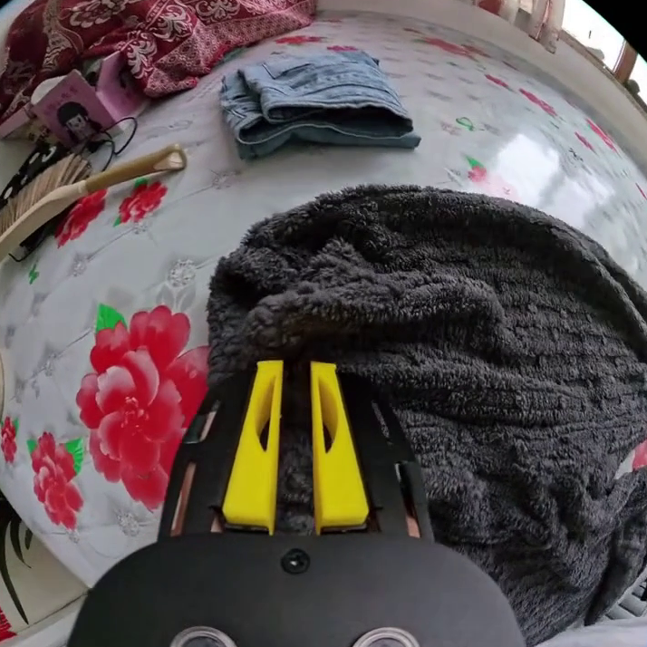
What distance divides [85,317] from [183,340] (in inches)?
5.40

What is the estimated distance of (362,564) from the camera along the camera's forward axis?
3.8cm

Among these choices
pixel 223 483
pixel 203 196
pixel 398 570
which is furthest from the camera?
pixel 203 196

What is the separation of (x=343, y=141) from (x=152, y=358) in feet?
0.943

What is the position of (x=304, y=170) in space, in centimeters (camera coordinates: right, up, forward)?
(-1.6, 15.9, 24.2)

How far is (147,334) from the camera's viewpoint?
0.188 metres

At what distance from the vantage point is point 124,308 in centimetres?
19.6

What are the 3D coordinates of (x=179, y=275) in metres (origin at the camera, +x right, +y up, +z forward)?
(-0.126, 0.046, 0.204)

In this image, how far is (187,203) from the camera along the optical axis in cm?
23.2

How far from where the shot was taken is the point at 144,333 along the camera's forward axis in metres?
0.188

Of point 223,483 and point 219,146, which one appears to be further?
point 219,146

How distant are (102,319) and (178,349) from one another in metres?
0.104

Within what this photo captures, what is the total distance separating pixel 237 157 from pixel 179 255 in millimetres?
139

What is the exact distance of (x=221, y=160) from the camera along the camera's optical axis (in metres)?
0.251

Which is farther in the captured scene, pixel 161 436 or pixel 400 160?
pixel 400 160

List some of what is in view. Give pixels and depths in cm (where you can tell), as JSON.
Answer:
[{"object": "gray pants", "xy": [461, 356]}, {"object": "brush", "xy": [57, 193]}, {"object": "red quilt", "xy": [153, 3]}, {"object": "flowered bed cover", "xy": [135, 302], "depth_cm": 19.8}]

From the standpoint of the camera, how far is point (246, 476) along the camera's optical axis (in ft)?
0.203

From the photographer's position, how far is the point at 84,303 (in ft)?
0.656
